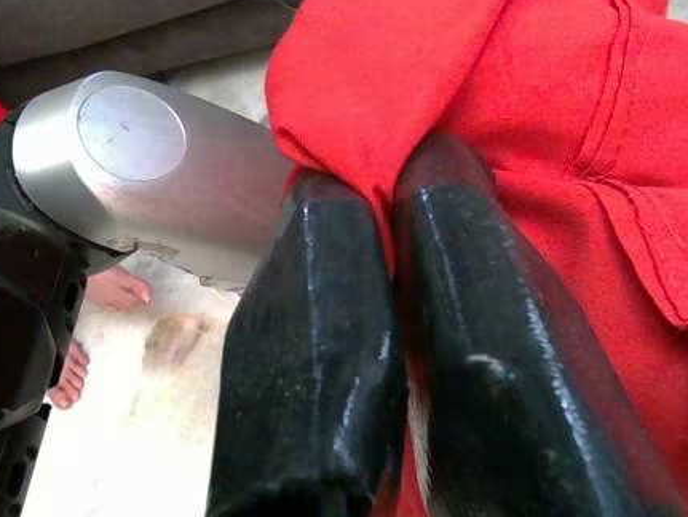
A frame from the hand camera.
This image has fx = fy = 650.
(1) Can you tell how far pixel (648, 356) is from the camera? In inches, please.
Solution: It's about 3.5 in away.
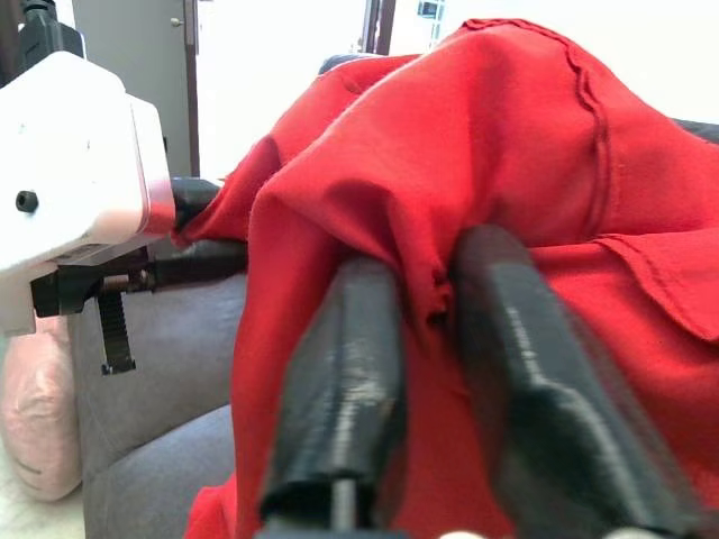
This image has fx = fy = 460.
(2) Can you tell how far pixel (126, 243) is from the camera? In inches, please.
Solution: It's about 4.7 in away.
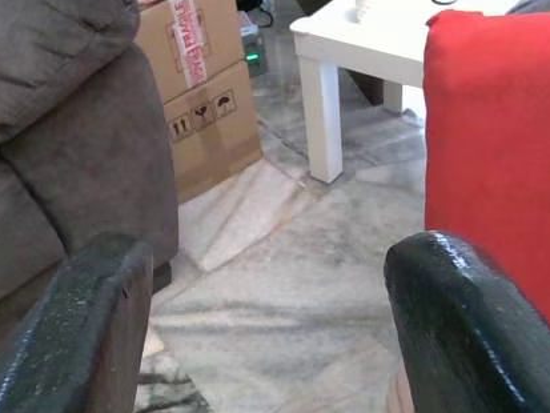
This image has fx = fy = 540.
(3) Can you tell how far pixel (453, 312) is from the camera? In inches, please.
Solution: It's about 3.0 in away.
